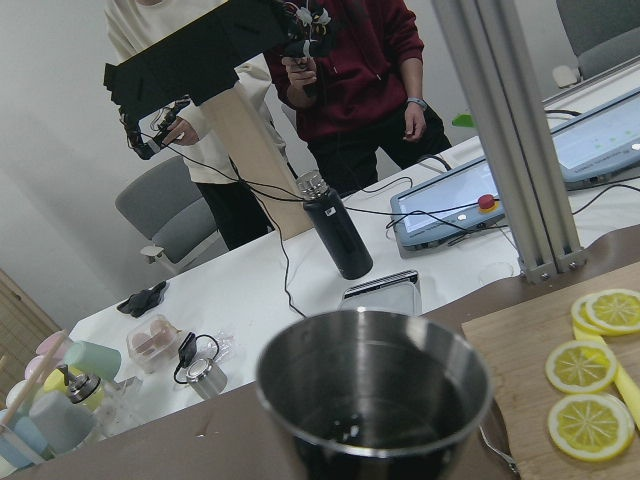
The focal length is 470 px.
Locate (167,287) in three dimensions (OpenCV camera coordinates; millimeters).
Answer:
(-436, 128, 1327)

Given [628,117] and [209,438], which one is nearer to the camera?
[209,438]

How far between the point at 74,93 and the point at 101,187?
0.48 m

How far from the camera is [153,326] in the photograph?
102.9 cm

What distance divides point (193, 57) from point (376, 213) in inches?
20.96

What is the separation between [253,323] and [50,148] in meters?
1.94

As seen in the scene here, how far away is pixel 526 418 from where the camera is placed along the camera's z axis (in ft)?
1.34

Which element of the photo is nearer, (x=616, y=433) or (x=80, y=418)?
(x=616, y=433)

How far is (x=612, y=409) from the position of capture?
37.3 cm

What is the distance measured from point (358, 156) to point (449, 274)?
0.83m

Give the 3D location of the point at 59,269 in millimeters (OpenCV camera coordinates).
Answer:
(-1468, 151, 2614)

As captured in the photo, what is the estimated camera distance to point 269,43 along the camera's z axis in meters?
0.99

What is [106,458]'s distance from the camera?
2.151 ft

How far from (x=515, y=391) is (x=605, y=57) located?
1.58m

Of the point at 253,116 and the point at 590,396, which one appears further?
the point at 253,116

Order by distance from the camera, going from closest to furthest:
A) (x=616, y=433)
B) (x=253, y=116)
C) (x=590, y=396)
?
(x=616, y=433) < (x=590, y=396) < (x=253, y=116)

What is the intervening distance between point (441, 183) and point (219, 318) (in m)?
0.58

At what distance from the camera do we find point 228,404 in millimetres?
628

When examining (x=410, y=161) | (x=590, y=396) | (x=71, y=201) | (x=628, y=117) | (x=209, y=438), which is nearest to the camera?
(x=590, y=396)

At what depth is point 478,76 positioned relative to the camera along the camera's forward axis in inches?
17.13

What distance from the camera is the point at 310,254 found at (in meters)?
1.09

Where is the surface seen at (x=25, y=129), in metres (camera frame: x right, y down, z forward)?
(-1.452, -0.558, 2.281)

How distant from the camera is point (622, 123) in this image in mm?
882
